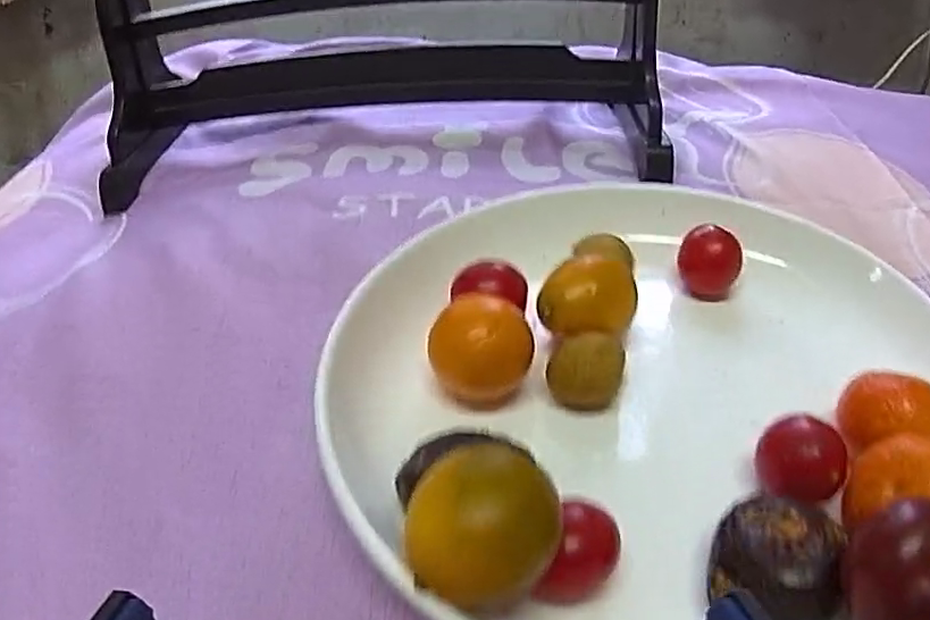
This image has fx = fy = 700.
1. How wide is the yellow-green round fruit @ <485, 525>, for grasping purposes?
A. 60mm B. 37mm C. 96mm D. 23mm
B
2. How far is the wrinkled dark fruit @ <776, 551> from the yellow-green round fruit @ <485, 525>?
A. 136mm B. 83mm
B
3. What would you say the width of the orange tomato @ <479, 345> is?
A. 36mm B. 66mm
A
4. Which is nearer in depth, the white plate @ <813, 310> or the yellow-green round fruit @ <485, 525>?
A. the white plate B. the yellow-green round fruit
B
